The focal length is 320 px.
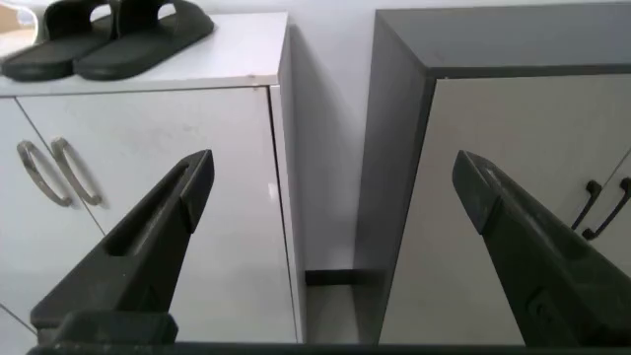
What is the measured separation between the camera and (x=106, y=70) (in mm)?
356

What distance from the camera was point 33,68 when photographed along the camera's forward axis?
35.7cm

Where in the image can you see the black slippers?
(103, 35)

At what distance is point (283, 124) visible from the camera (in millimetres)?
415

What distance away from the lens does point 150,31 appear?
0.45 meters

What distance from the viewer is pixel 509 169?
0.48 meters

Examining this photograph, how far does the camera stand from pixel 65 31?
43.9 cm

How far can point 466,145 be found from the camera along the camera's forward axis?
44.9 centimetres

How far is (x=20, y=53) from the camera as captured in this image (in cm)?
38.2
